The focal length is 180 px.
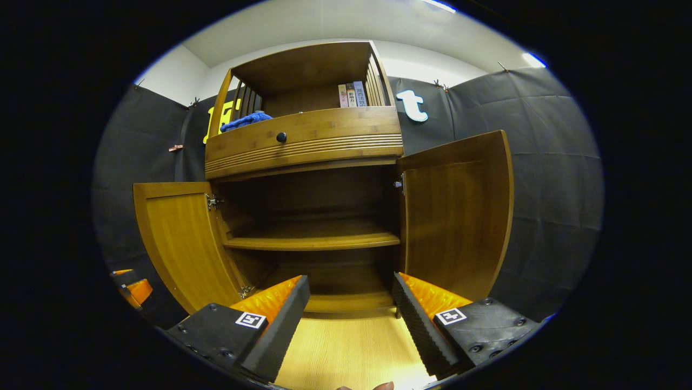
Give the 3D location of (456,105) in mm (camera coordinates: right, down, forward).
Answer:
(798, -777, 897)

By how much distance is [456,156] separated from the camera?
191 mm

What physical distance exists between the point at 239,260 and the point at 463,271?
2.165 feet

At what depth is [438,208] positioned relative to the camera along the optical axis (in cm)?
25.7

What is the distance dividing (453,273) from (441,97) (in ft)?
4.422

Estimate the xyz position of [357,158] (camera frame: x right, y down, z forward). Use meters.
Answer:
(0.025, -0.109, 0.396)

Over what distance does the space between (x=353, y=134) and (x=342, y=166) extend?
90 mm

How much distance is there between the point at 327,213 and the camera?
2.670ft

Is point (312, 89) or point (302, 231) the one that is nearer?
point (302, 231)

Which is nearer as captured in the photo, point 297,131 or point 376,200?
point 297,131

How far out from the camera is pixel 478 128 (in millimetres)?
779

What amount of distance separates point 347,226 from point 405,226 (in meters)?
0.259

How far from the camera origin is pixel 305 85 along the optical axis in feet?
2.266

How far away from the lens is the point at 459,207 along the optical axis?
0.663 feet

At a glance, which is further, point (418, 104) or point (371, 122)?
point (418, 104)

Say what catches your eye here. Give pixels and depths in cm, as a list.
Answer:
- cabinet [308, 141]: 38.4 cm

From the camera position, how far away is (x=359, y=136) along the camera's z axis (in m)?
0.384

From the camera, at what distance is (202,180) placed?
0.394m
